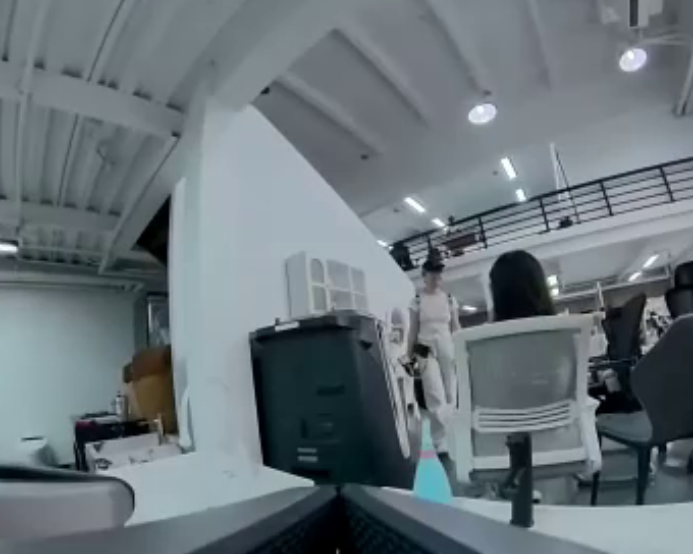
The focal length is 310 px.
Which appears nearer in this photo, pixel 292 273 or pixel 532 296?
pixel 532 296

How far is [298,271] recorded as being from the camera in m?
2.88

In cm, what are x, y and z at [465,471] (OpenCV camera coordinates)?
(41.2, 64.1, 86.4)

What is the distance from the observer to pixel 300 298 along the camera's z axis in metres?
2.80

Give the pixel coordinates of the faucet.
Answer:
(520, 493)

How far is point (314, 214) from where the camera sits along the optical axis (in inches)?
139.39

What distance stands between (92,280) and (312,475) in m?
4.17

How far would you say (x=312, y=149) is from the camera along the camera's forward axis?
251.43 inches

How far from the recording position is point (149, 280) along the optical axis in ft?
12.66

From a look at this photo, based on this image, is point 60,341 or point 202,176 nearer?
point 202,176

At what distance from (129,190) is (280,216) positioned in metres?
1.43

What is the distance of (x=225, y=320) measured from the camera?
130.4cm

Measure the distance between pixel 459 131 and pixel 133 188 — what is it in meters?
5.48

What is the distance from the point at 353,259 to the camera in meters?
3.85

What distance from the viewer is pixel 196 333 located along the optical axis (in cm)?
123.0

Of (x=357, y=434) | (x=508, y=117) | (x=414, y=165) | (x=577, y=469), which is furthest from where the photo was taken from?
(x=414, y=165)

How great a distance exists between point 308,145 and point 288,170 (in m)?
3.23

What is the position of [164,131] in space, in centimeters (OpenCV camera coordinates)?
(-115.8, -98.3, 178.6)

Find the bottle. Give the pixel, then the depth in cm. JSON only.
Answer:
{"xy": [433, 477], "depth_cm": 50.0}
